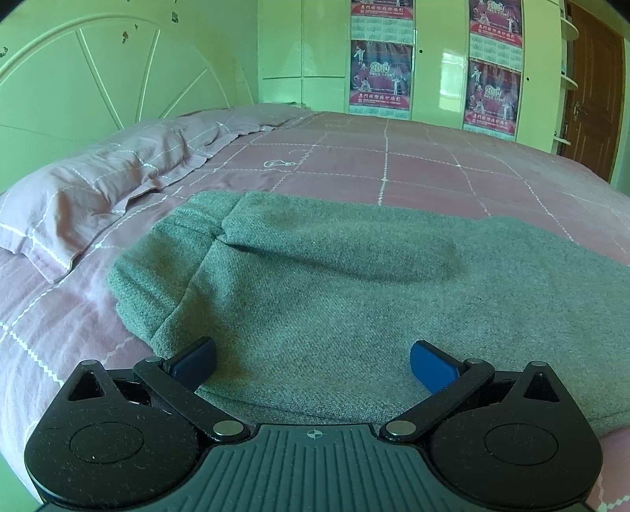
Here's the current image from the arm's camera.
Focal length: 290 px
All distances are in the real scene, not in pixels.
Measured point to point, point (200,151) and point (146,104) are 19.8 inches apart.
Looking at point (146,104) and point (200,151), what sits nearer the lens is point (200,151).
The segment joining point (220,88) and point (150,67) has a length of 20.5 inches.
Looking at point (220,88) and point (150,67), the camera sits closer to point (150,67).
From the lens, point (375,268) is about 7.9 inches away.
